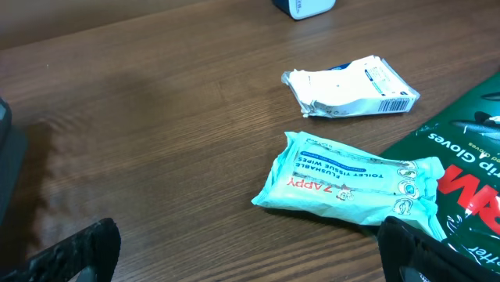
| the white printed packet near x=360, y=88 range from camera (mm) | 265 |
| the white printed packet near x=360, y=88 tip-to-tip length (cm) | 11.8 |
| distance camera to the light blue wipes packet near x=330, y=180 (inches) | 7.1 |
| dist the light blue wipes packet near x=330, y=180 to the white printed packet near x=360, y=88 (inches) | 5.2 |
